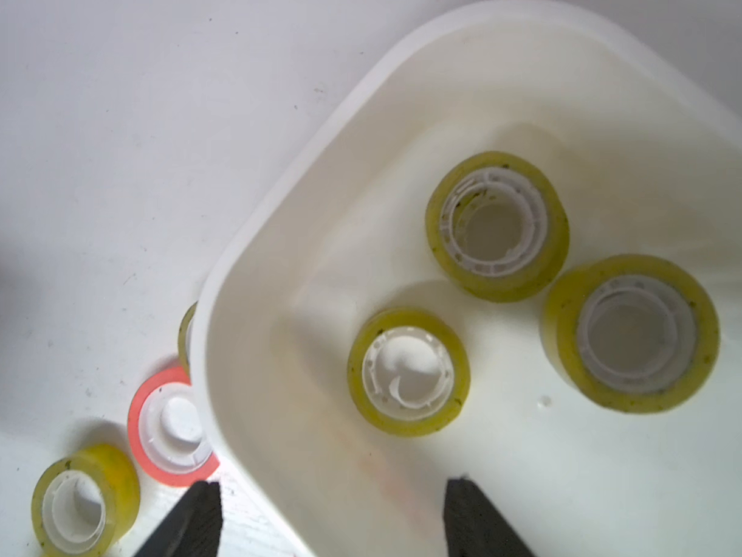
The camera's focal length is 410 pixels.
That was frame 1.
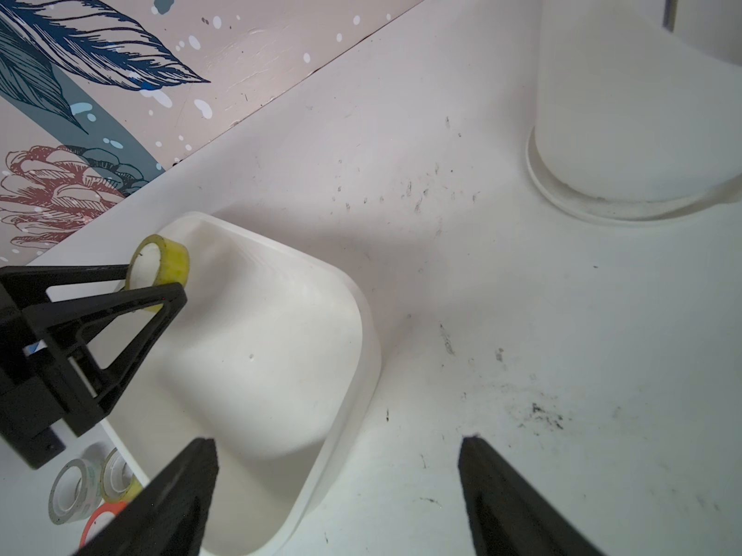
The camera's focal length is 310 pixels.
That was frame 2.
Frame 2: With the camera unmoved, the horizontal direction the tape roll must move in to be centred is right.
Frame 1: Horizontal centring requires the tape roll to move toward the left.
